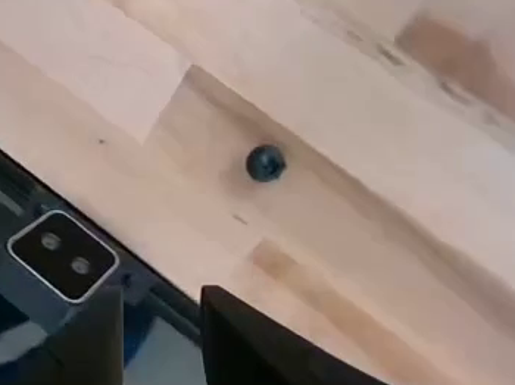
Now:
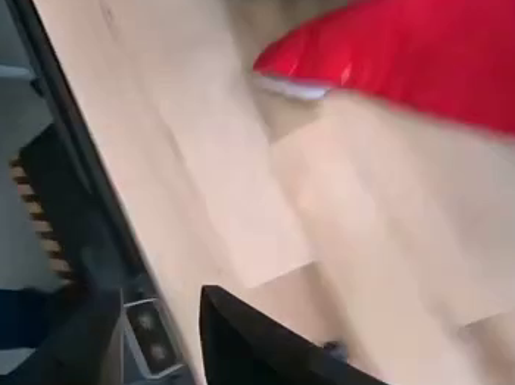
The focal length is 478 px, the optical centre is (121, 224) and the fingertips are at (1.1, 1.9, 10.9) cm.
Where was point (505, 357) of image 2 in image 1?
[465, 41]
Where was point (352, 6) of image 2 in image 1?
out of view
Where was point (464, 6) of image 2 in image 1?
out of view
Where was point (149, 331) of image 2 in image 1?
[56, 251]
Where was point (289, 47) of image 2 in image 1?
out of view
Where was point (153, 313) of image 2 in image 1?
[59, 228]
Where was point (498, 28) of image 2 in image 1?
out of view
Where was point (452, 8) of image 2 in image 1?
out of view
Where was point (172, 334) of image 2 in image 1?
[97, 235]
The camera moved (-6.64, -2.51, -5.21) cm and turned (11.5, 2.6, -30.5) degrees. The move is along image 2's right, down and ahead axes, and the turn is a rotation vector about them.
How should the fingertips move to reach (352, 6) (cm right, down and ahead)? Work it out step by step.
In image 1: out of view, so can't triangulate
Depth by eye: about 24.0 cm
Right of the camera: about 11.7 cm
Down from the camera: about -11.1 cm
Offset = (right, down, depth) - fingertips = (11.7, -11.1, 24.0) - (1.1, 1.9, 10.9) = (10.6, -13.0, 13.1) cm
Between the fingers? no
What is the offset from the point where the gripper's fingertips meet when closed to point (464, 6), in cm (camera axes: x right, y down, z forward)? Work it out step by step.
In image 1: out of view, so can't triangulate
Depth by eye: about 22.0 cm
Right of the camera: about 16.0 cm
Down from the camera: about -10.2 cm
Offset = (right, down, depth) - fingertips = (16.0, -10.2, 22.0) - (1.1, 1.9, 10.9) = (14.9, -12.1, 11.1) cm
Between the fingers? no
